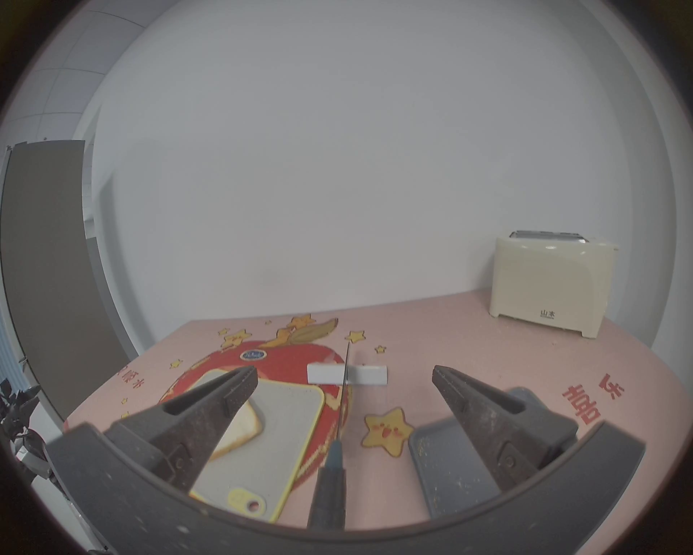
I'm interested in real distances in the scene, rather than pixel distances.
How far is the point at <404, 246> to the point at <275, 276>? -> 34.1 cm
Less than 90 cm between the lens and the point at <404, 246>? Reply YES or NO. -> YES
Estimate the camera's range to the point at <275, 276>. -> 49.2 cm
